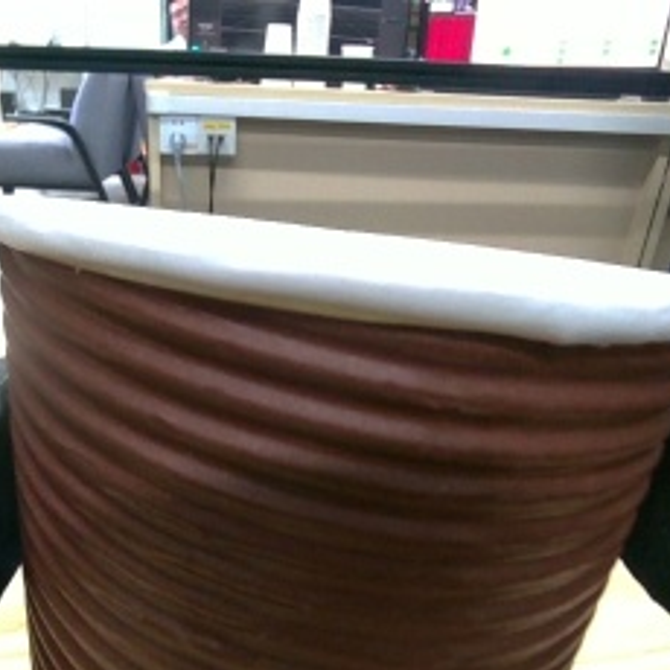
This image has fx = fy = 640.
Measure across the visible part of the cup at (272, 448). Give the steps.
Physical size: about 6.5 cm
Edge pixels: (16, 448), (659, 448)
Size in the image = 659 - 16 = 643 px
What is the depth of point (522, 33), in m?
1.69
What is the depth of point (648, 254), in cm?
156.6
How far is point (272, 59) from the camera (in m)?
1.02
